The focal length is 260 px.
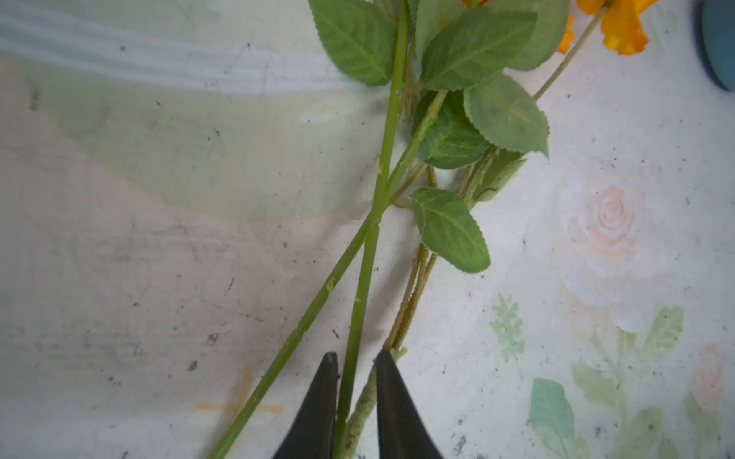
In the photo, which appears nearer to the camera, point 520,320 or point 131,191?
point 131,191

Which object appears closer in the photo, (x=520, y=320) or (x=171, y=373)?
(x=171, y=373)

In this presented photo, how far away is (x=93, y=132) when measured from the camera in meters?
0.097

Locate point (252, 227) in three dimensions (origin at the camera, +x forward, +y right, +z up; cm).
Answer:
(11.1, -4.6, -0.3)

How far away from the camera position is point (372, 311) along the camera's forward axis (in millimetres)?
124

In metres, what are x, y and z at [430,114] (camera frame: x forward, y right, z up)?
(0.114, 0.032, 0.044)

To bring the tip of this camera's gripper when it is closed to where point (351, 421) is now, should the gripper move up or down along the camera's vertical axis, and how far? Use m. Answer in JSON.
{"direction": "down", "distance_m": 0.025}

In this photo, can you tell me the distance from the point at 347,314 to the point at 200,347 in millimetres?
61

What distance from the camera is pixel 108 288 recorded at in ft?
0.315

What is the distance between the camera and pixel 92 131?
9.7 cm

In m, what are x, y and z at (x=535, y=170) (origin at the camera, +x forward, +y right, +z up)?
(0.157, 0.108, 0.029)

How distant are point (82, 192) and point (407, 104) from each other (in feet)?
0.456

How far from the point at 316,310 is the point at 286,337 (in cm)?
1.6

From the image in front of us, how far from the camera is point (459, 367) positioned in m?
0.136

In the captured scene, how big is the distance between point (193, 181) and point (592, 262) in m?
0.233

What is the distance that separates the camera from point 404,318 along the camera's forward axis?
0.119m

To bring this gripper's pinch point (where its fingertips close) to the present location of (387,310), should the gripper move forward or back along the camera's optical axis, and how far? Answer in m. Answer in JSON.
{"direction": "forward", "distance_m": 0.032}

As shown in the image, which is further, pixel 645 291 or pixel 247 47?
pixel 645 291

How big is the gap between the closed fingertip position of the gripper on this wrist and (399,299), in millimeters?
43

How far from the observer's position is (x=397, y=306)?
0.128m

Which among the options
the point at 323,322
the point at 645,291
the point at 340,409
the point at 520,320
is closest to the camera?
the point at 340,409

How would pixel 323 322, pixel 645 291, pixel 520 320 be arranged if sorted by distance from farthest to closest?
pixel 645 291 → pixel 520 320 → pixel 323 322

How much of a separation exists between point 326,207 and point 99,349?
0.098 metres

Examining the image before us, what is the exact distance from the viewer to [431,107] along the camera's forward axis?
11.4cm

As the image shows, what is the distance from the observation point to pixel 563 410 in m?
0.155

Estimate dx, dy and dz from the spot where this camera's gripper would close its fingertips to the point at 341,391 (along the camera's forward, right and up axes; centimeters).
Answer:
(0.4, -0.6, -1.0)

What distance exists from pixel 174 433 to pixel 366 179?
4.92 inches
